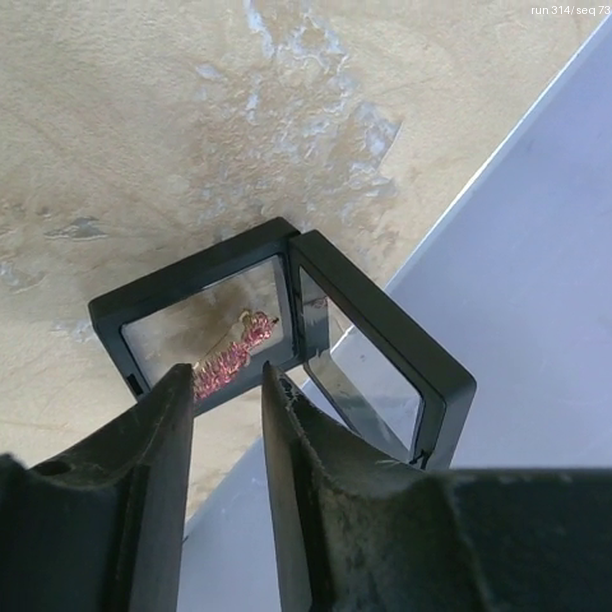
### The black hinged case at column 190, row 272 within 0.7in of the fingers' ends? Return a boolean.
false

